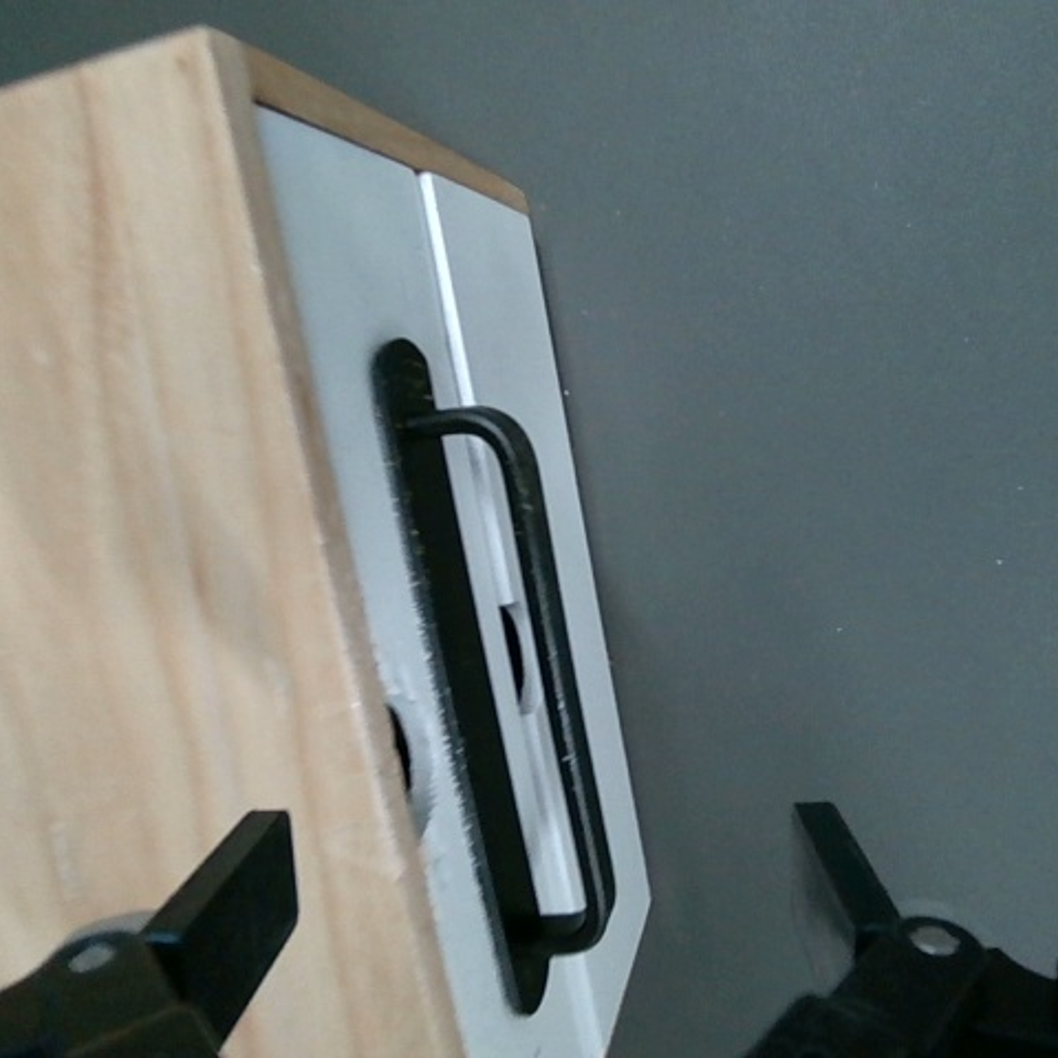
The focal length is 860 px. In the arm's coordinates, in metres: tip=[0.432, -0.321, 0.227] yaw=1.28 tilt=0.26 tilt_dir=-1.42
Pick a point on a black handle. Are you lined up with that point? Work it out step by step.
Black handle: at (536, 935)
Where the gripper would land: (696, 574)
Offset right in the picture ≈ -0.030 m
Offset up in the picture ≈ -0.078 m
Picture right, in the arm's axes = (cos(yaw), sin(yaw)) = (cos(1.28), sin(1.28)) = (0.287, 0.958)
Picture up, in the arm's axes = (-sin(yaw), cos(yaw)) = (-0.958, 0.287)
Move = offset right * picture right + offset up * picture up = -0.030 * (0.287, 0.958) + (-0.078) * (-0.958, 0.287) = (0.066, -0.051) m
Target = tip + move = (0.432, -0.321) + (0.066, -0.051) = (0.498, -0.372) m
Length of the move = sqrt(0.066^2 + (-0.051)^2) = 0.083 m
Lined up (within 0.02 m)? 0.083 >= 0.02, so no
